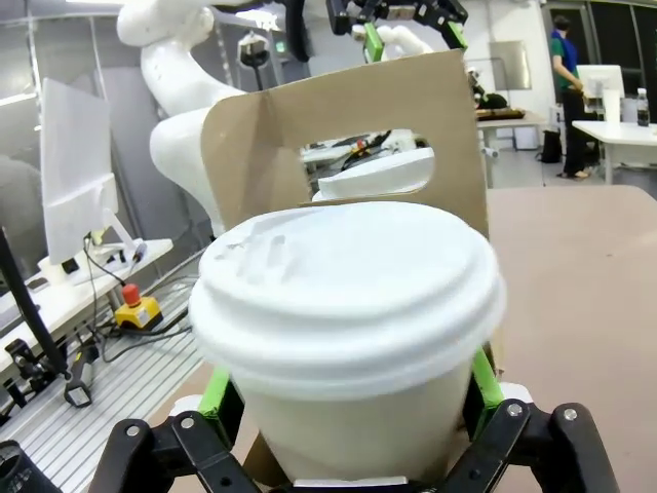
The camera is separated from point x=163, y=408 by 30.1 cm.
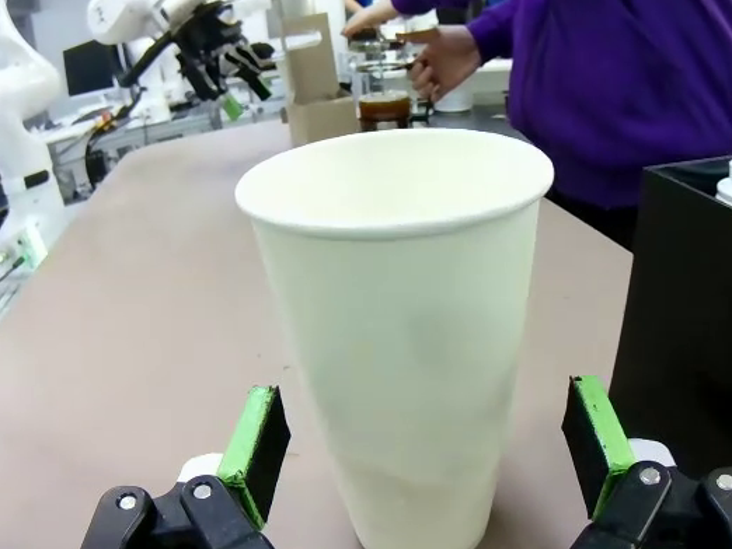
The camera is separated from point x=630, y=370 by 22.4 cm.
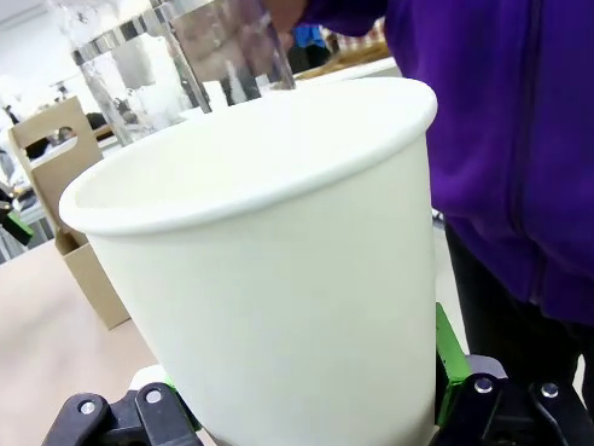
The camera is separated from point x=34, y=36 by 493.6 cm.
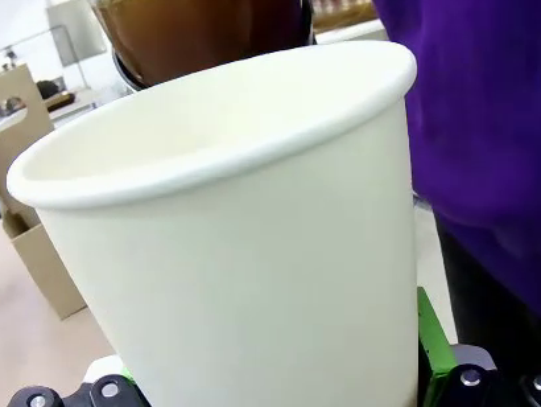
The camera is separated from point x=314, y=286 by 7.0 cm.
